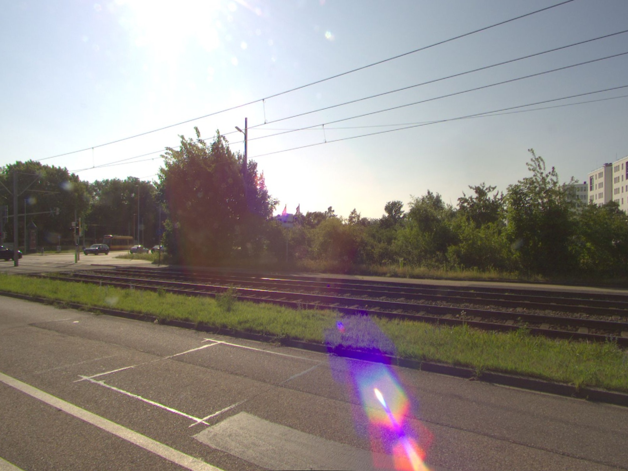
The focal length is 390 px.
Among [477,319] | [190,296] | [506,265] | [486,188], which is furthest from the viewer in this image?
[486,188]

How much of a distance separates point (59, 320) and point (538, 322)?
10203 millimetres

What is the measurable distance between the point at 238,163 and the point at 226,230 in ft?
18.5

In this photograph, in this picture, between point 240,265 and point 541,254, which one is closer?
point 541,254

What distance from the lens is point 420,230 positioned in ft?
80.4

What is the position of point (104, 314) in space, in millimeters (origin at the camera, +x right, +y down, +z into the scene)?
(-4840, 1747, 8744)

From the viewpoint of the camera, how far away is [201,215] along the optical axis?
1250 inches

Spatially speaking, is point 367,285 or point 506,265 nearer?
point 367,285

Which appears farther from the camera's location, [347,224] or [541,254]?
[347,224]

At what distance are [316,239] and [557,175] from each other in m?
15.6

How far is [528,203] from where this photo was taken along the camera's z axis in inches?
755

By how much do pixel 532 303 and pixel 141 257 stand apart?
3675cm

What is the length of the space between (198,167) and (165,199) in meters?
4.50

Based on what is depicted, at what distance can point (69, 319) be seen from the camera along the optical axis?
8141mm

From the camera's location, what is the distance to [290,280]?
18.2 m

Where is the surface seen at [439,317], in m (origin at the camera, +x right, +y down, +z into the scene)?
(3.05, 1.92, 9.45)

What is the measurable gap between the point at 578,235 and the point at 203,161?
24691mm

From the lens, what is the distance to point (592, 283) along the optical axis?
53.9 feet

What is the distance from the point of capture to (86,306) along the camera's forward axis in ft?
30.7

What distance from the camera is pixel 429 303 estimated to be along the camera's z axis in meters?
11.0

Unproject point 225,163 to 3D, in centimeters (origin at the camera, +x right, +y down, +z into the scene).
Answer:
(-674, -527, 2934)

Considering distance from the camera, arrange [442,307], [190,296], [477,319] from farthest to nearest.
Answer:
[190,296], [442,307], [477,319]

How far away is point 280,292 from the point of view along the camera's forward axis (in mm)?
12761
